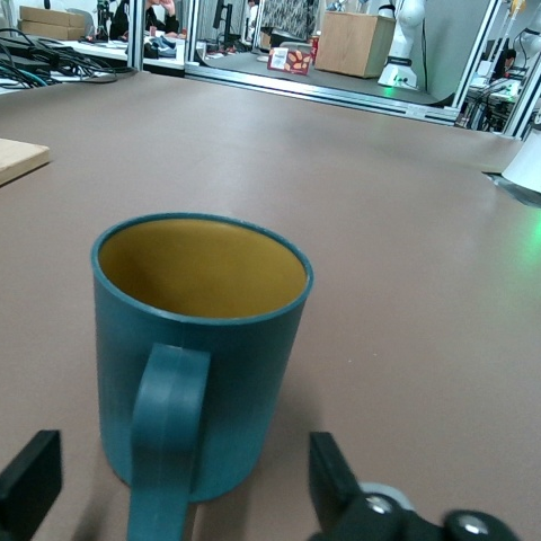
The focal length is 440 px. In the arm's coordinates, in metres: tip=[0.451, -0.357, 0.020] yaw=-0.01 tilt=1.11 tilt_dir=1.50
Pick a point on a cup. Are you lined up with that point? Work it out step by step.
Cup: pixel (201, 351)
Spot straight below the gripper: (181, 487)
Offset right in the image ≈ 0.001 m
Offset up in the image ≈ -0.009 m (measured parallel to the ground, though from here the point appears above the landing spot)
Image right, in the arm's axes = (cos(yaw), sin(yaw)) = (cos(-0.01), sin(-0.01)) = (1.000, -0.010)
Image up, in the arm's axes = (-sin(yaw), cos(yaw)) = (0.010, 1.000)
Move = offset right · image right + offset up · image up = 0.001 · (1.000, -0.010) + (-0.009) · (0.010, 1.000) = (0.001, -0.009) m
Target = tip + move = (0.451, -0.357) + (0.001, -0.009) = (0.452, -0.366) m
Distance to move = √(0.001² + (-0.009)²) = 0.009 m
Lined up (within 0.02 m)? 0.009 < 0.02, so yes
